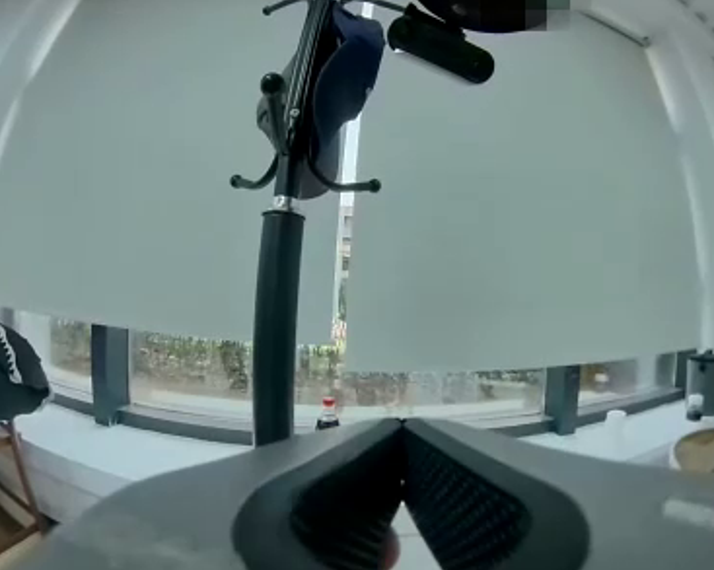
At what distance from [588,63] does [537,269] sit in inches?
44.99

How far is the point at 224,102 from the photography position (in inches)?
34.64

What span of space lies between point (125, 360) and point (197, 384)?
0.965 ft

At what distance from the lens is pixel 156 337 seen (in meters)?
1.014

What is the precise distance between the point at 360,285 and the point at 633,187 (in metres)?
1.250

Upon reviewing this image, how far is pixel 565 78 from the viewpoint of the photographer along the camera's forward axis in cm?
92.3

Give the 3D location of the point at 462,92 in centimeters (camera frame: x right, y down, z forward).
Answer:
(37.2, -70.9, 90.2)

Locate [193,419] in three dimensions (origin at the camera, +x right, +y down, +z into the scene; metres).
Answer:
(-0.592, 0.481, 0.953)

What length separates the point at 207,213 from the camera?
0.858 m

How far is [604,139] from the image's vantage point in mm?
913

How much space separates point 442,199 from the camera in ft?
2.879

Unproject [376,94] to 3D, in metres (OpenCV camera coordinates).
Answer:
(0.055, -0.658, 0.894)

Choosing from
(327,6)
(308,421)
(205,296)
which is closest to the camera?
(327,6)

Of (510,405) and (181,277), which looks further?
(510,405)

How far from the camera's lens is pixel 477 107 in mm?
900

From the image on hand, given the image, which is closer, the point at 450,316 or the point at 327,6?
the point at 327,6

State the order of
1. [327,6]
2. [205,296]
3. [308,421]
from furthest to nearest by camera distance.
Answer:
[308,421], [205,296], [327,6]

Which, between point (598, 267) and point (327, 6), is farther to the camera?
point (598, 267)

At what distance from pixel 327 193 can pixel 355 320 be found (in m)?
0.391

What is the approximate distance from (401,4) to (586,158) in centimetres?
100.7

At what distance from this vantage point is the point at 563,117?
0.911 metres

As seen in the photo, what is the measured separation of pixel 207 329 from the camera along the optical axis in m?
0.838

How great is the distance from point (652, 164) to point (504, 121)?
2.815 feet
